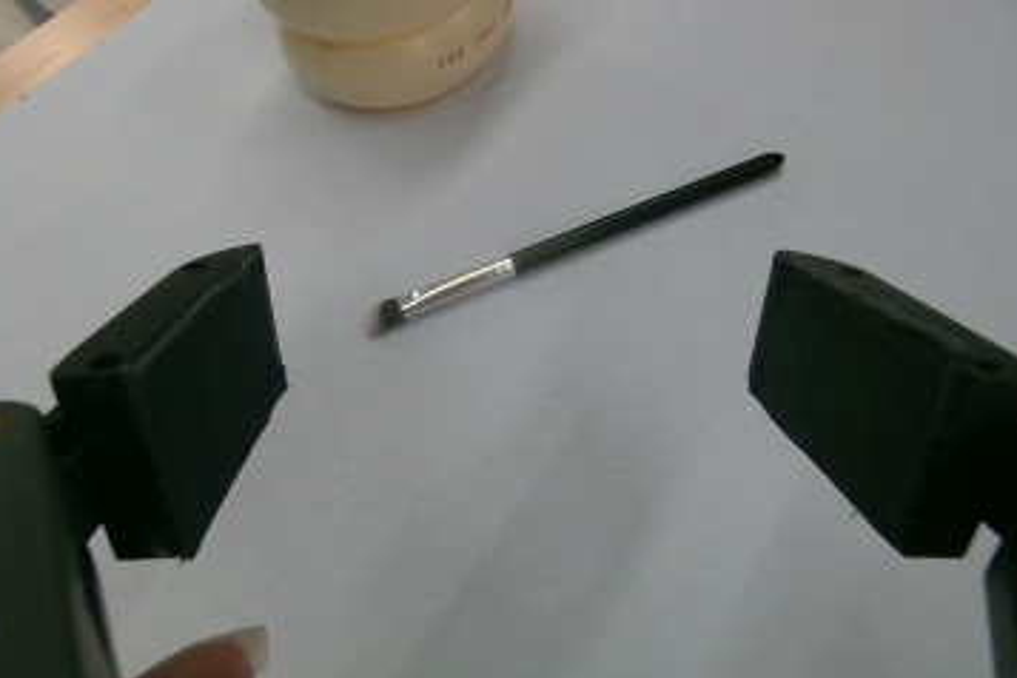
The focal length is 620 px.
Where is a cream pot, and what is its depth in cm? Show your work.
Location: (386, 49)
Edge pixels: (286, 55), (494, 55)
Span in the image = 494 - 286 = 208 px
Physical span ≈ 8.5 cm
Distance from the camera = focal length · physical span / span in the image = 620 · 8.5 / 208 = 25.3 cm
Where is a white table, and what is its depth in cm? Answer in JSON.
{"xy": [591, 471], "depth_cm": 17.6}
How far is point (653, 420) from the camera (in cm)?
18.0
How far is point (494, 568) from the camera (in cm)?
16.8
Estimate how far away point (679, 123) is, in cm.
23.3
